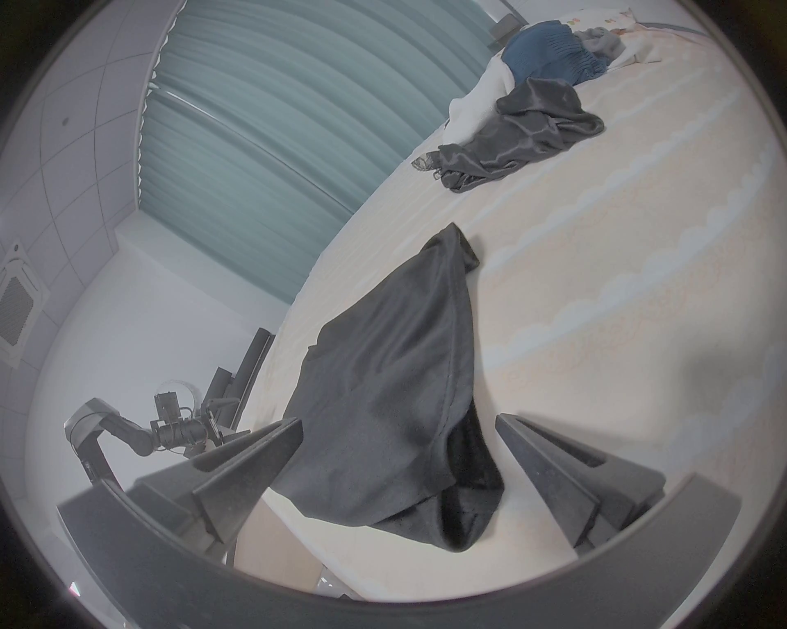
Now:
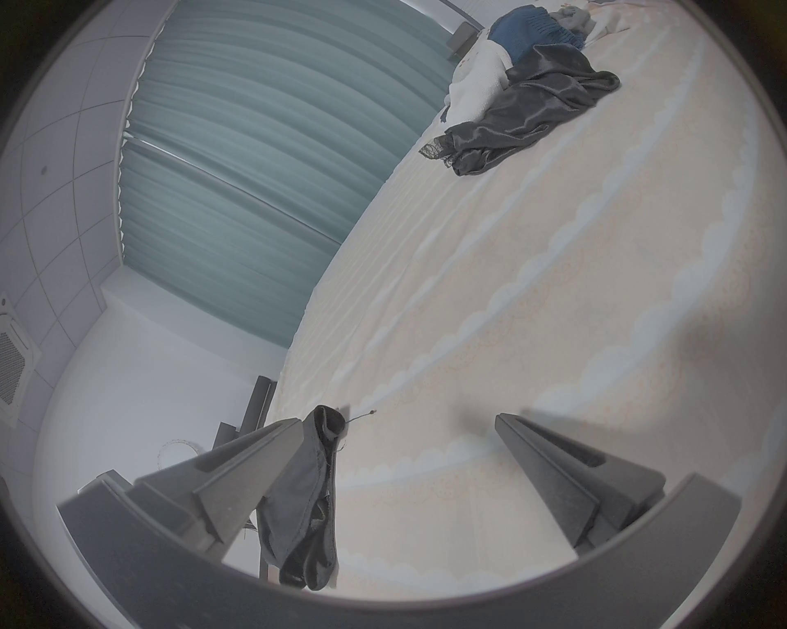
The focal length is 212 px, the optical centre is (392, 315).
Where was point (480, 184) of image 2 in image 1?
[452, 205]
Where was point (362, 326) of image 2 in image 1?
[345, 303]
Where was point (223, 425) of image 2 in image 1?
[219, 370]
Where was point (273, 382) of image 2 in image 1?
[272, 335]
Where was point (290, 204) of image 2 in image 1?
[308, 168]
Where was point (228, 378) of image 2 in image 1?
[230, 327]
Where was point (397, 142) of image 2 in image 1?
[422, 121]
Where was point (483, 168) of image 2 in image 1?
[460, 189]
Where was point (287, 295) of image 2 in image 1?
[295, 254]
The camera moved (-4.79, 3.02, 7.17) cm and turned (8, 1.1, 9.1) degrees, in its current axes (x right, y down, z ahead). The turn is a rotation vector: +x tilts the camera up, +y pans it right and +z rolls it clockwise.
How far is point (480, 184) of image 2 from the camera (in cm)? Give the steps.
Match in image 1: (452, 205)
Lens distortion: too large to triangulate
Depth ≈ 21.2 cm
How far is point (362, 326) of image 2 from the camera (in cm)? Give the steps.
Match in image 1: (345, 303)
Lens distortion: small
With the camera's turn undone = (345, 303) rotated by (-8, -1.1, -9.1) degrees = (342, 341)
Parallax in x = 342 - 362 = -20 px
Pixels from centre = 342 - 392 = -50 px
Depth = (focal length × move right - pixels from centre × move ahead) / parallax = (212 × (-4.79) - (-50) × 7.17) / (-20) = (-1015.48 - (-358.5)) / (-20) = -656.98 / (-20) = 32.8 cm
